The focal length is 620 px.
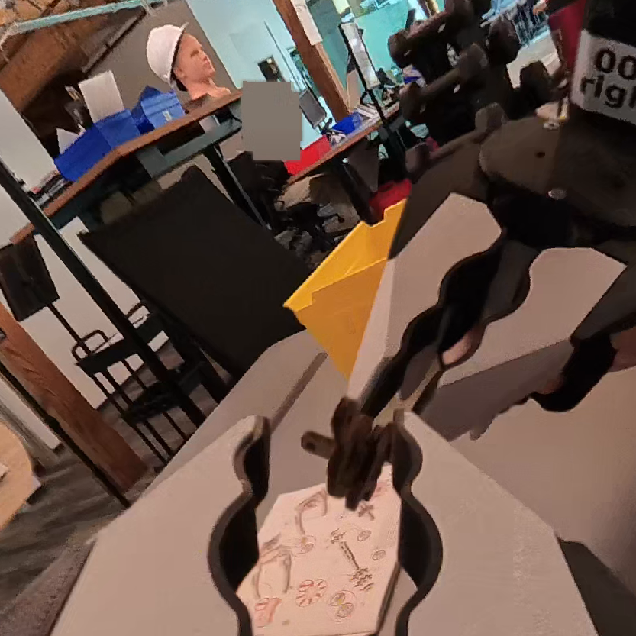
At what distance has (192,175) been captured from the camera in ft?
4.50

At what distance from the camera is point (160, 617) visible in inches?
2.94

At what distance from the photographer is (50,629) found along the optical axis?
0.240 ft

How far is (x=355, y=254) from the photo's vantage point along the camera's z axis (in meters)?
0.72

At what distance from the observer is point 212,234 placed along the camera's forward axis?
50.61 inches

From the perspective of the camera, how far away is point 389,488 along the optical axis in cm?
40.2

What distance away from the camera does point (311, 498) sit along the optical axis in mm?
451

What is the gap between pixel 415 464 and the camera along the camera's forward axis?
11.0 cm
